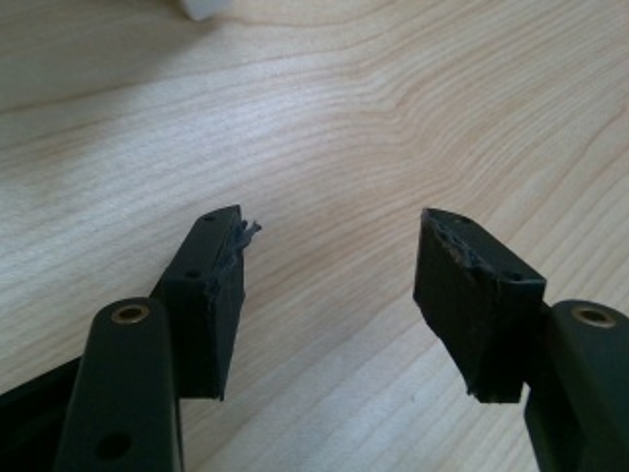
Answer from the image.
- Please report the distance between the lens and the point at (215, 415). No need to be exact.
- 10 cm.
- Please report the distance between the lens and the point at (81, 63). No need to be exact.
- 10 cm.
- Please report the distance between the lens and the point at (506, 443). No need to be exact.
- 14 cm.
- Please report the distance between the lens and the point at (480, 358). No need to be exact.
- 8 cm.
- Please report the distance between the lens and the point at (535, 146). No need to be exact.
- 18 cm.
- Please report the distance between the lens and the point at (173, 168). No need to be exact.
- 11 cm.
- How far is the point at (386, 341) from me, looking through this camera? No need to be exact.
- 13 cm.
